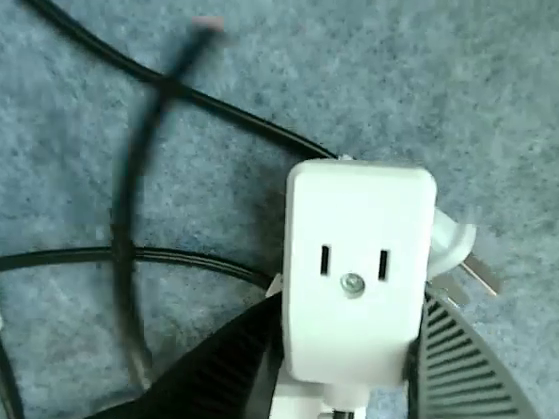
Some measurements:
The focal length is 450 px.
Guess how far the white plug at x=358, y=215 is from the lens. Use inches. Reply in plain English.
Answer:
The distance from the camera to the white plug at x=358, y=215 is 3.8 in.
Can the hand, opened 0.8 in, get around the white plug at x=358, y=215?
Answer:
No.
